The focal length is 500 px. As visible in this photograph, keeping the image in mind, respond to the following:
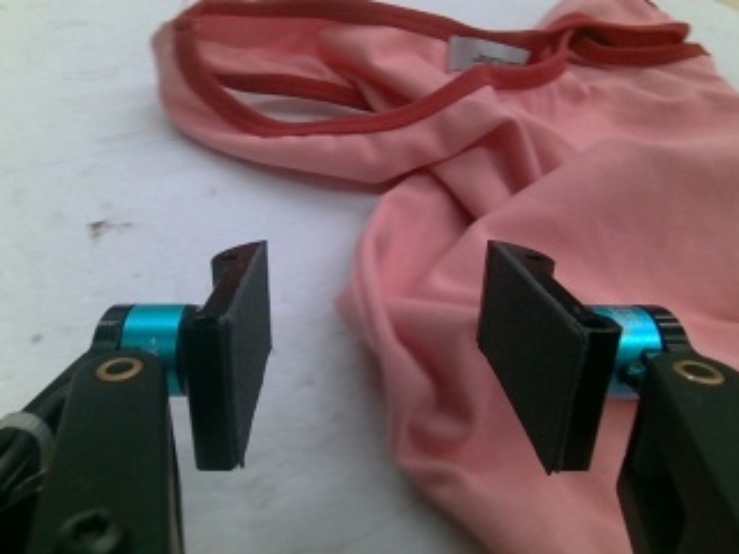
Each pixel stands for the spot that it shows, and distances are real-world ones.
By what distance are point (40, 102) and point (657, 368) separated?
9.17 inches

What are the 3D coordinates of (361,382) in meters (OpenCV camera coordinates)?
(-0.003, 0.029, 0.138)

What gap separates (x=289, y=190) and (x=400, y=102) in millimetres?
61

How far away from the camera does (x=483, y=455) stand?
10.7cm

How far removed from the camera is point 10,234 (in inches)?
5.96

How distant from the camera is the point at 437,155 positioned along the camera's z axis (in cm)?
19.0

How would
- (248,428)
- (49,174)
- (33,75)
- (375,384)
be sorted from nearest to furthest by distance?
(248,428)
(375,384)
(49,174)
(33,75)

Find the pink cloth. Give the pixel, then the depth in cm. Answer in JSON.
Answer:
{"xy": [592, 174], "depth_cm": 17.4}

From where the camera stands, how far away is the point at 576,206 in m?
0.171

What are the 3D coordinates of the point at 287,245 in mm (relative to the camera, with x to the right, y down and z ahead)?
(-28, -11, 169)

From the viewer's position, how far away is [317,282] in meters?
0.160

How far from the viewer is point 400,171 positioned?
0.633 ft

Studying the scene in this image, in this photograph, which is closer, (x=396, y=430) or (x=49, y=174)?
(x=396, y=430)

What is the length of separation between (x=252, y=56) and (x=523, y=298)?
0.576ft

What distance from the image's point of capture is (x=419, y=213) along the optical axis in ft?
0.598

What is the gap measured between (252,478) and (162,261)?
0.247 feet

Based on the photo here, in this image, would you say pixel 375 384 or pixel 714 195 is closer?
pixel 375 384

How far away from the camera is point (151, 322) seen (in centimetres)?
7.8
